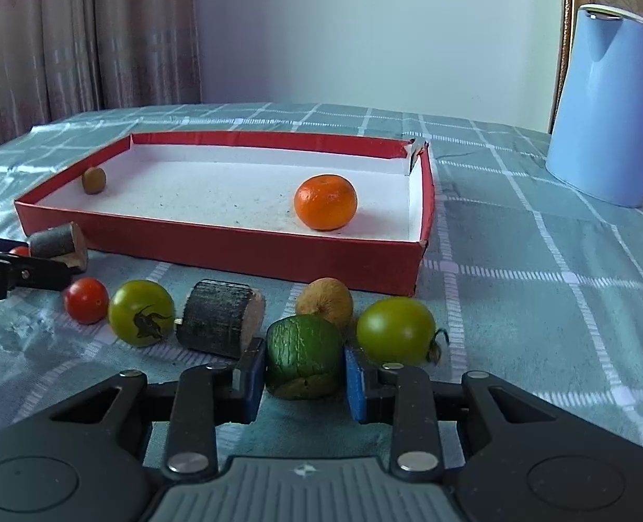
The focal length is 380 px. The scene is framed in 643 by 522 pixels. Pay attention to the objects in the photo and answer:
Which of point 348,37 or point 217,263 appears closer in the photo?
point 217,263

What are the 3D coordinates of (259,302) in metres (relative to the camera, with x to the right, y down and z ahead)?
(-0.029, 0.019, 0.181)

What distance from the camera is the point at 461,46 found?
0.926 meters

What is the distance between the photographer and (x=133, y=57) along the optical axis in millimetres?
1057

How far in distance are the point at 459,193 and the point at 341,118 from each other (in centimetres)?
30.0

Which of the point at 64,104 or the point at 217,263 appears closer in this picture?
the point at 217,263

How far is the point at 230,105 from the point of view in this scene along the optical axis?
2.230 ft

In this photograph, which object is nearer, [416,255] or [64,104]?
[416,255]

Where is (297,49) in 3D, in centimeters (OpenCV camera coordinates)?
(-7.3, -68.7, 113.8)

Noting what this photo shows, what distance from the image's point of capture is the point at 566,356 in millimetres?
176

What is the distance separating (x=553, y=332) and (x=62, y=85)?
1171 mm

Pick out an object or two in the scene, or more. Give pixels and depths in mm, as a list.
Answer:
- green tomato (395, 331): 164 mm
- red tomato (86, 299): 185 mm
- wrinkled dark-green fruit (304, 357): 130 mm
- tan fruit (325, 301): 184 mm
- red cardboard tray (225, 249): 226 mm
- checked teal tablecloth (570, 324): 196 mm

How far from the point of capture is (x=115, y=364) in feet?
0.552

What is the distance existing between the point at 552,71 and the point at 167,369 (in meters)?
1.119

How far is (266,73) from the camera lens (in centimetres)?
122.7

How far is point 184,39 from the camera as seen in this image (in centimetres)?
123.2

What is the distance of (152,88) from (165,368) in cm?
132.9

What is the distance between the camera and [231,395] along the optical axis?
9.2cm
